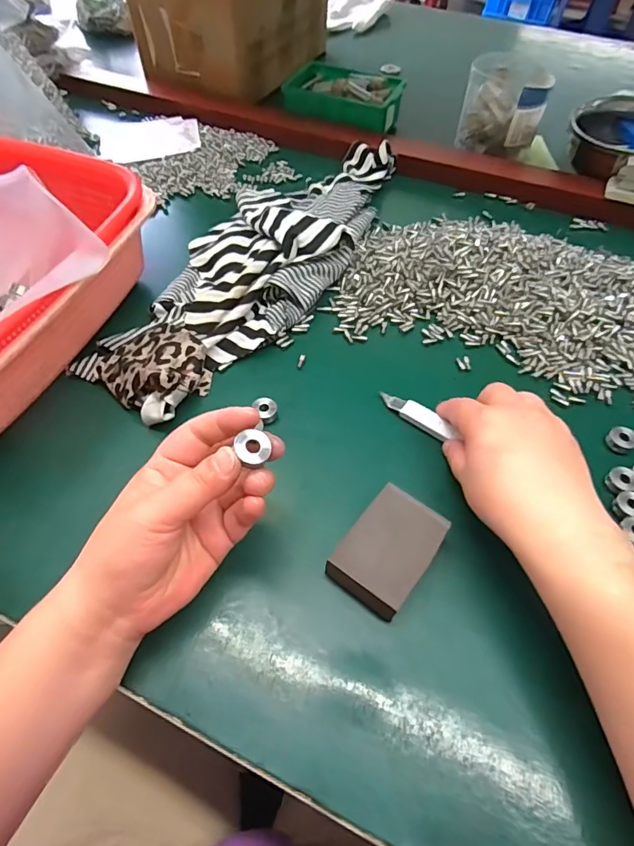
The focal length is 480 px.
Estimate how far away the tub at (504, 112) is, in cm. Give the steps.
Endpoints: (518, 54), (495, 156)
Real span: about 13.3 cm
Apparent span = sqrt((518 - 495)^2 + (156 - 54)^2) = 105 px
Distance = focal length * real span / apparent span = 480 * 13.3 / 105 = 60.8 cm
